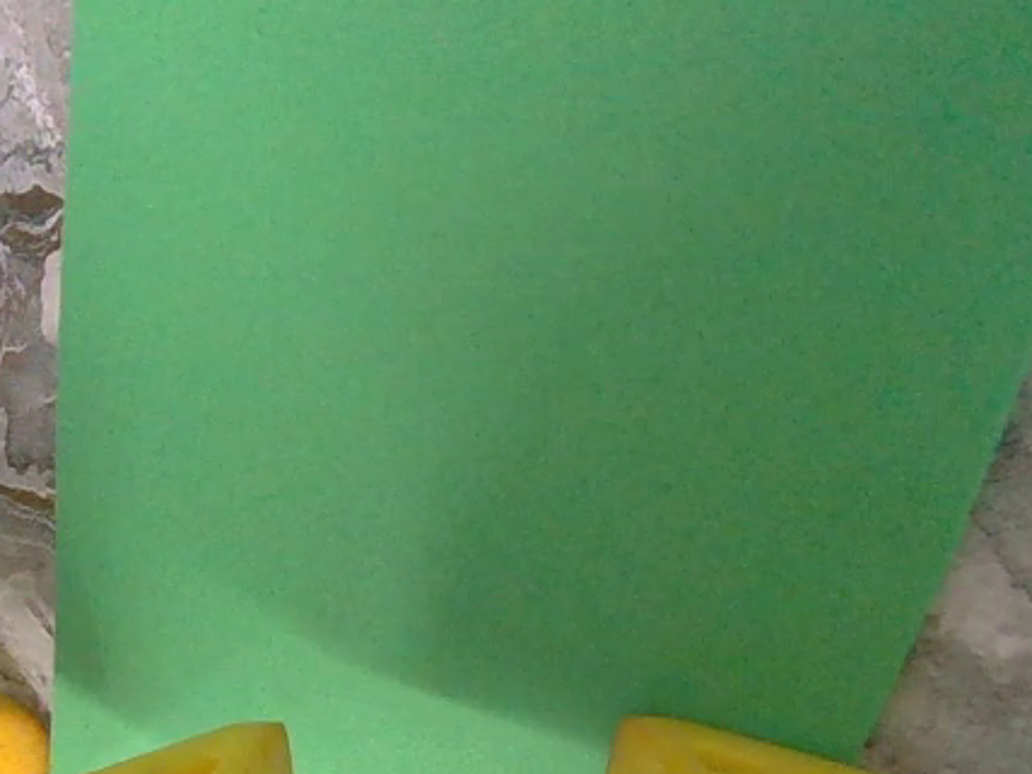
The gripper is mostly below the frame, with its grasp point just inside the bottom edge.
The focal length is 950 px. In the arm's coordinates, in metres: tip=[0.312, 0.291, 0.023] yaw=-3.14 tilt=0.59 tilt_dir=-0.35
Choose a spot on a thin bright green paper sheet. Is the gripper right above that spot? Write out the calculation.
Thin bright green paper sheet: at (582, 210)
Going straight down, the gripper lands at: (502, 725)
Error right in the image ≈ 0.009 m
Error up in the image ≈ 0.054 m
Image right, in the arm's axes = (cos(yaw), sin(yaw)) = (cos(-3.14), sin(-3.14)) = (-1.000, -0.002)
Image up, in the arm's axes = (-sin(yaw), cos(yaw)) = (0.002, -1.000)
Move = error right × image right + error up × image up = 0.009 × (-1.000, -0.002) + 0.054 × (0.002, -1.000) = (-0.009, -0.054) m
New position = tip + move = (0.312, 0.291) + (-0.009, -0.054) = (0.303, 0.237) m
Length of the move = √((-0.009)² + (-0.054)²) = 0.055 m
Lined up (within 0.02 m)? 0.055 ≥ 0.02, so no
